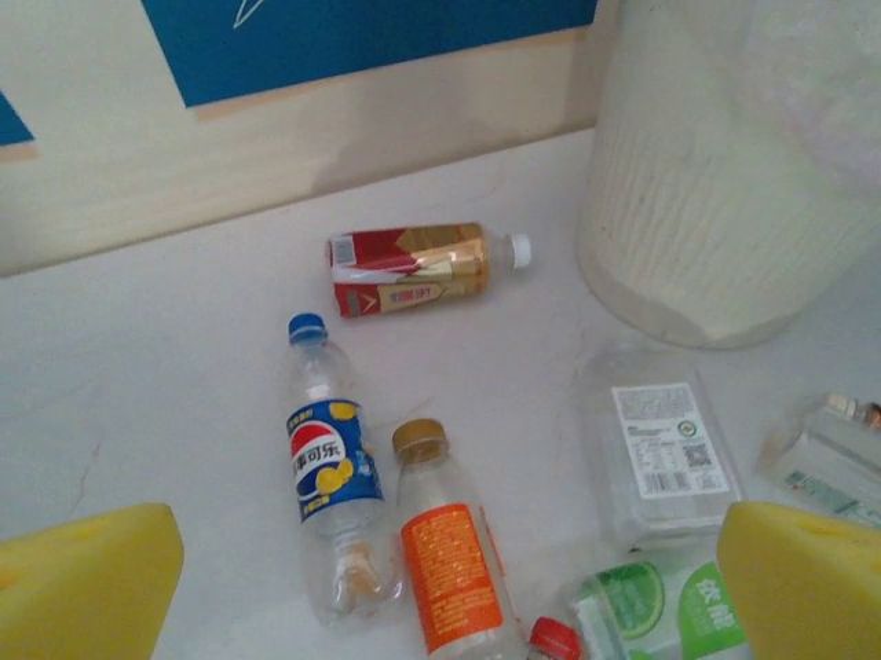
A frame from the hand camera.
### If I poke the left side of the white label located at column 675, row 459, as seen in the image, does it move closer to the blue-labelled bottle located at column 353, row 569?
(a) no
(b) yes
(a)

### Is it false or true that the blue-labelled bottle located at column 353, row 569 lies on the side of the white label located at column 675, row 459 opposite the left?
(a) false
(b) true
(a)

